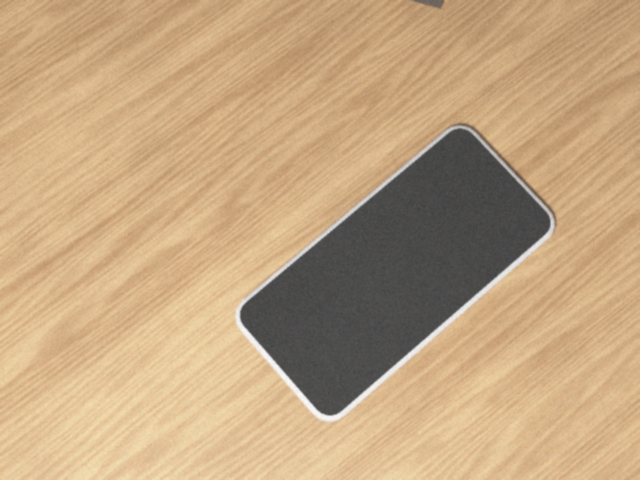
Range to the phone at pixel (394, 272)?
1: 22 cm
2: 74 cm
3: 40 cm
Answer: 2
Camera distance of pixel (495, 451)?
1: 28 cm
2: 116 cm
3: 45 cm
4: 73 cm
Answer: 4
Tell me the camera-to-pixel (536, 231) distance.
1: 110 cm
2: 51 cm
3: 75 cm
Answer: 3
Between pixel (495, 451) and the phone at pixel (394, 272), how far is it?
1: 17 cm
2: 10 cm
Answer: 2
